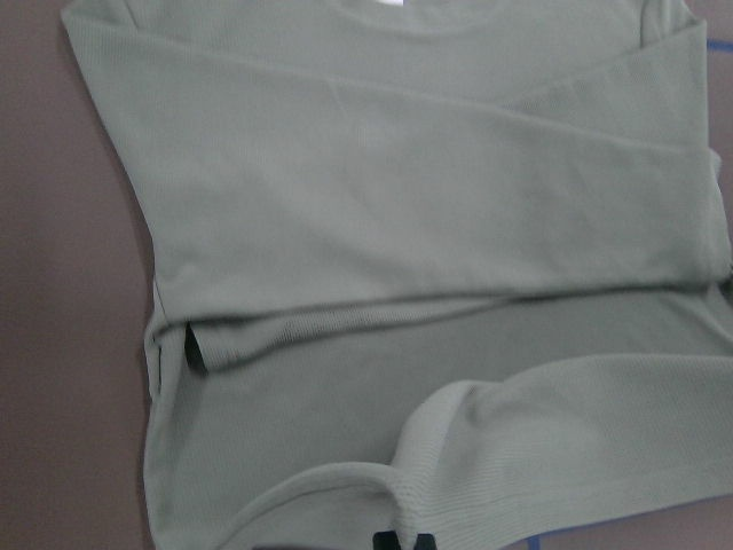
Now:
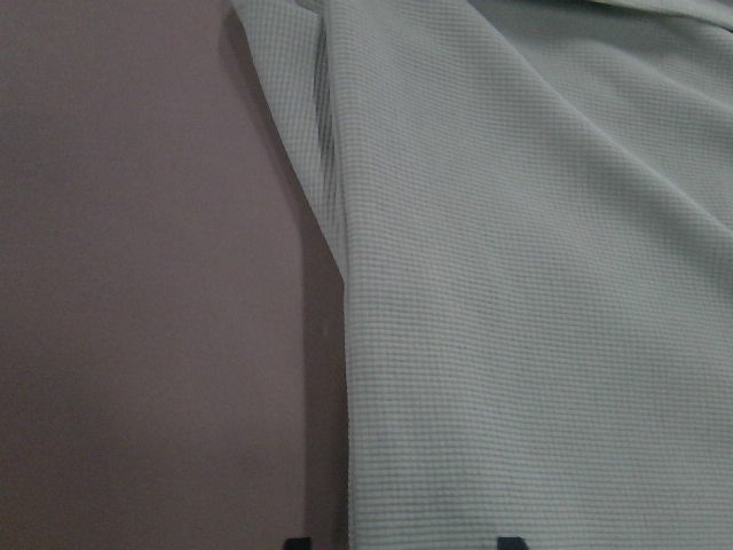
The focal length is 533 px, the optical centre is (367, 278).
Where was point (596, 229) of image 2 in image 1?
[282, 160]
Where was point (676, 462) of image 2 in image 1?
[316, 280]
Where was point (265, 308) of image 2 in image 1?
[89, 201]
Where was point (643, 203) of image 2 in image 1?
[311, 146]
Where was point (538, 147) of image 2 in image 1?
[251, 114]
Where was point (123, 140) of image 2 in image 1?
[7, 112]
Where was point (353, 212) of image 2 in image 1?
[135, 151]
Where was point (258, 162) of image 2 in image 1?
[84, 123]
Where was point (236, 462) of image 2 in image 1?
[76, 275]
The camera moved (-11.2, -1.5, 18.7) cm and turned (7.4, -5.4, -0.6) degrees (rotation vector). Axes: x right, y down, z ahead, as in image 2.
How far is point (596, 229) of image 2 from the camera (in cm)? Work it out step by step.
Same point in image 1: (282, 160)
Lens distortion: small
Without the rotation = (282, 160) rotated by (-7.4, 5.4, 0.6) degrees = (335, 231)
Parallax in x = 335 - 596 = -261 px
Pixels from centre = 335 - 367 = -32 px
Depth = (focal length · move right - pixels from centre · move ahead) / parallax = (533 · (-11.2) - (-32) · 18.7) / (-261) = (-5969.6 - (-598.4)) / (-261) = -5371.2 / (-261) = 20.6 cm
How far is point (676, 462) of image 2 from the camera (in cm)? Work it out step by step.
Same point in image 1: (316, 280)
Lens distortion: small
Without the rotation = (316, 280) rotated by (-7.4, 5.4, 0.6) degrees = (366, 349)
Parallax in x = 366 - 676 = -310 px
Pixels from centre = 366 - 367 = -1 px
Depth = (focal length · move right - pixels from centre · move ahead) / parallax = (533 · (-11.2) - (-1) · 18.7) / (-310) = (-5969.6 - (-18.7)) / (-310) = -5950.9 / (-310) = 19.2 cm
